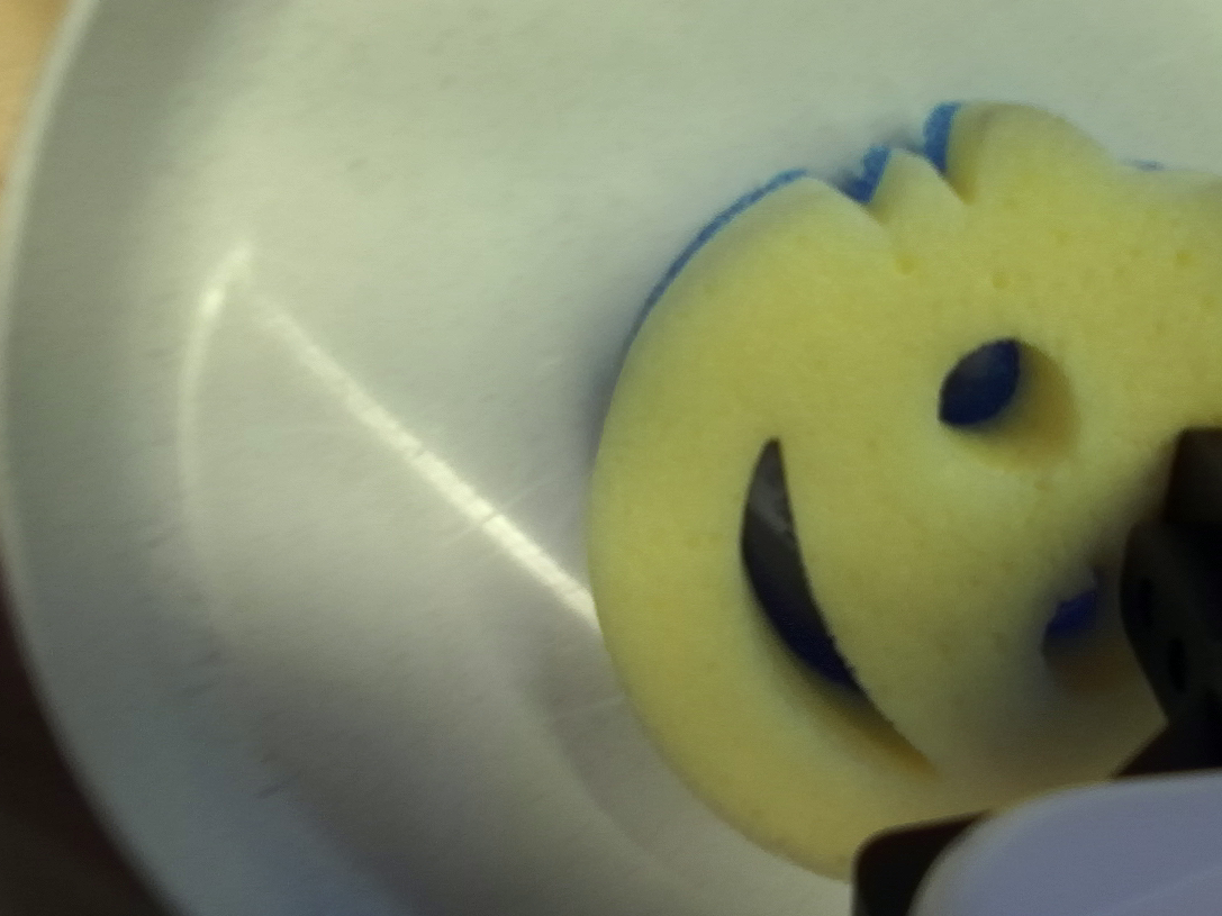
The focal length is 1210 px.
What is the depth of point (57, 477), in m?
0.162
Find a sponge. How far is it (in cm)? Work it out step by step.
Location: (811, 324)
Edges: (748, 836), (1087, 137)
Span in the image = √((1087 − 748)² + (836 − 137)²) = 777 px
True span ≈ 10.3 cm
Depth = focal length × true span ÷ span in the image = 1210 × 10.3 ÷ 777 = 16.0 cm
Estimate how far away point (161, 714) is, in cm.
18.0
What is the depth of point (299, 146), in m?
0.170
